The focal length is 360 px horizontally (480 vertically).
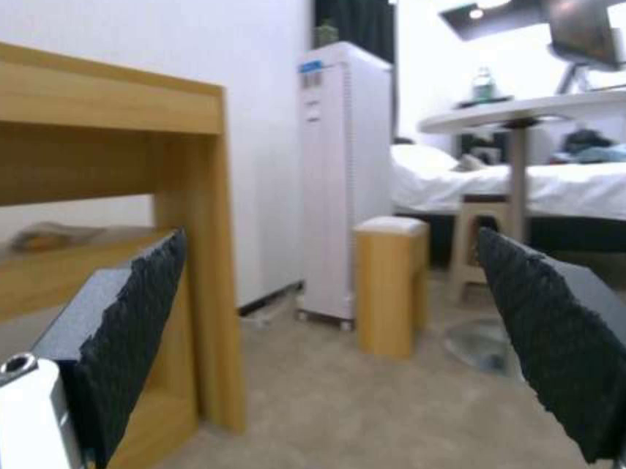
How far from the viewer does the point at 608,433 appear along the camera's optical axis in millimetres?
78

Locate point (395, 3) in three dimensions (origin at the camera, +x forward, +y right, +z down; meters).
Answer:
(3.469, 0.786, -1.672)

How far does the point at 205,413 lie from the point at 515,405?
1008mm

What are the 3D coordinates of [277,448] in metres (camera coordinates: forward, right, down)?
(1.025, -0.103, 0.466)

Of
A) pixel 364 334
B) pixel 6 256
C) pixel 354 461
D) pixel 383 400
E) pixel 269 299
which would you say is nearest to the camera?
pixel 6 256

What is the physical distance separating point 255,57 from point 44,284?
1562mm

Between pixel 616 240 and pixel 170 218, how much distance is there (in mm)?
2313

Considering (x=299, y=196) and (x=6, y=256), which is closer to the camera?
(x=6, y=256)

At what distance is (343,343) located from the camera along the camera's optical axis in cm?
164.1

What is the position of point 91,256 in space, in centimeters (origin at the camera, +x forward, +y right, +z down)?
(81.5, -51.8, 3.8)

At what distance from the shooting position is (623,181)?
1926 mm

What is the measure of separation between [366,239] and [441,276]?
1246 mm

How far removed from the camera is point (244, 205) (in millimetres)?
1994

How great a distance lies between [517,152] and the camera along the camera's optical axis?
4.342ft

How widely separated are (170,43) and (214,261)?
3.147 ft

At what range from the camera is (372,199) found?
179.6 cm

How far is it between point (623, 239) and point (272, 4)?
222.4 cm

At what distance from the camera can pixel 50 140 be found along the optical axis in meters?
0.933

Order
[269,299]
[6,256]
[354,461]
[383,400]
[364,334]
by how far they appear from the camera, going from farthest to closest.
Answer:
[269,299] > [364,334] > [383,400] > [354,461] > [6,256]

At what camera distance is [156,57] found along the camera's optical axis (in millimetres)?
1534

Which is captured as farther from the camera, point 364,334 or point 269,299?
point 269,299

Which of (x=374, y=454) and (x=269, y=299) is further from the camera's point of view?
(x=269, y=299)

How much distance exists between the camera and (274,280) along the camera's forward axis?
2223mm
